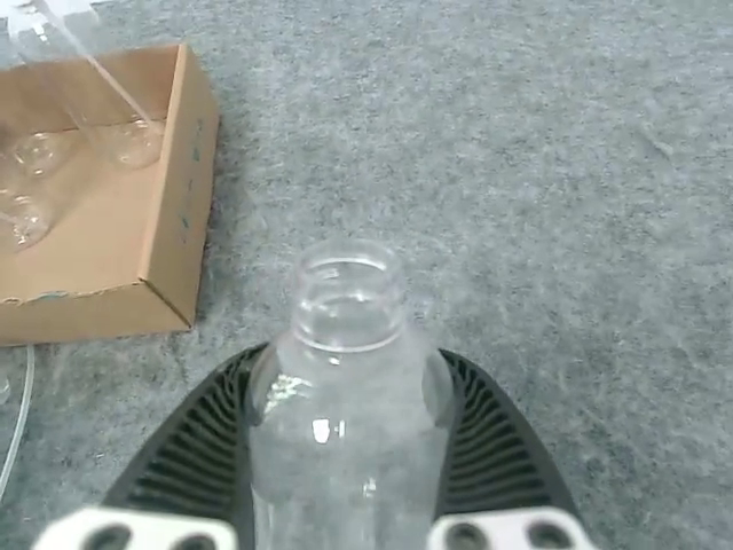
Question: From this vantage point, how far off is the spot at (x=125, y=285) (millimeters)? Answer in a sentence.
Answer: The range from the camera to the spot at (x=125, y=285) is 220 mm.

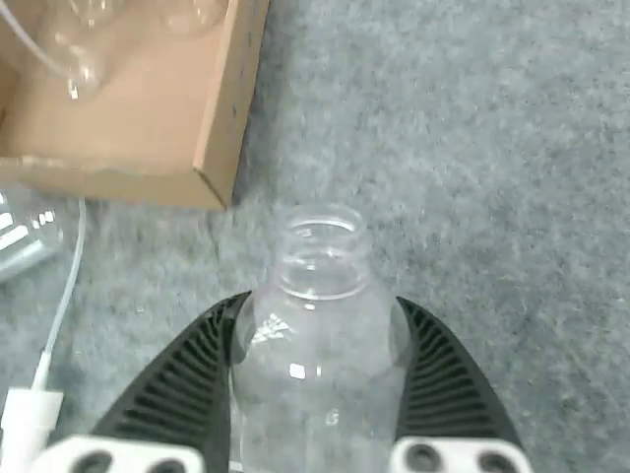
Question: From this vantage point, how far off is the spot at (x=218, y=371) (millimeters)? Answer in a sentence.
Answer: The range from the camera to the spot at (x=218, y=371) is 100 mm.

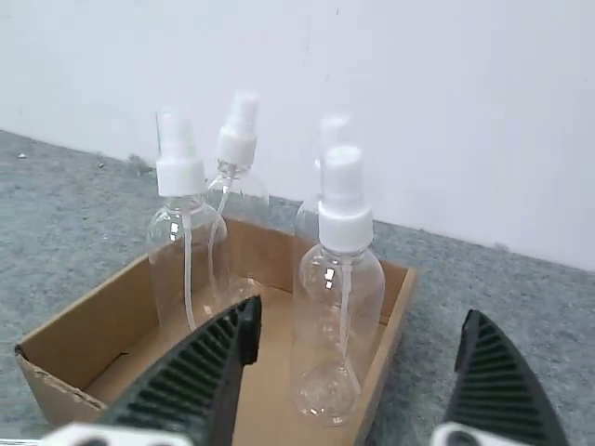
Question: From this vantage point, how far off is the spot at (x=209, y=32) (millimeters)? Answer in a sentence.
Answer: The range from the camera to the spot at (x=209, y=32) is 445 mm.

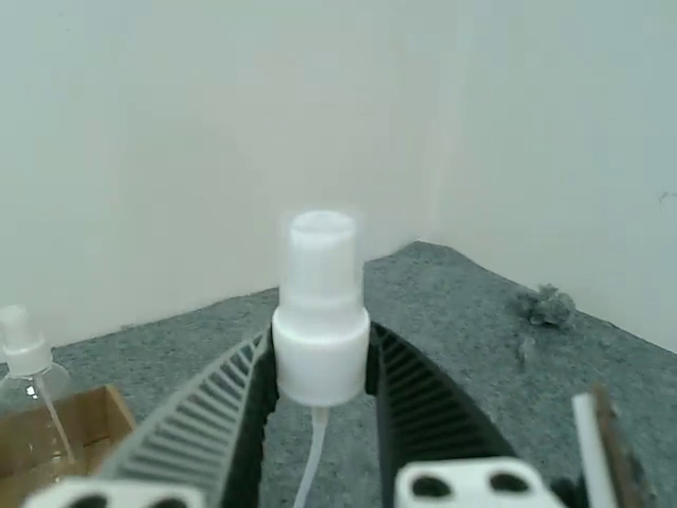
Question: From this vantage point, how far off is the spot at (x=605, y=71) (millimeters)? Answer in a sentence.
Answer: The range from the camera to the spot at (x=605, y=71) is 595 mm.

